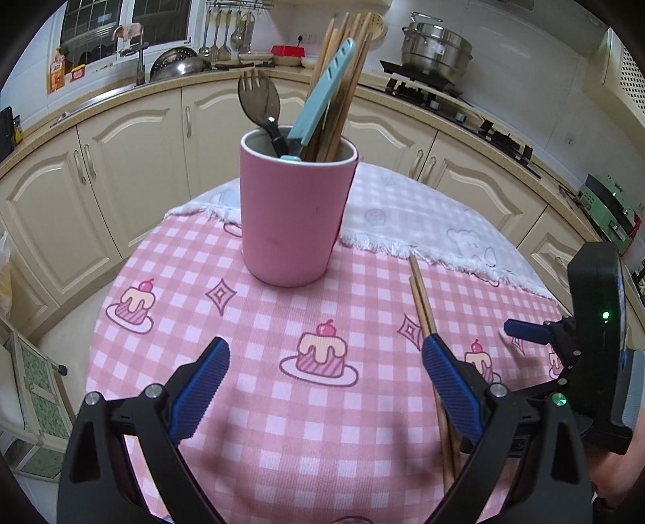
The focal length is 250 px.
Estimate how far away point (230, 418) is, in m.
0.127
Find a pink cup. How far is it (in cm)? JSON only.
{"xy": [292, 202], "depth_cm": 14.4}
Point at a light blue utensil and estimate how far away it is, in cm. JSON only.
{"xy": [307, 121], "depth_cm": 15.2}
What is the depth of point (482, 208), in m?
0.643
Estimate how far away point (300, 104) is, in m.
0.871
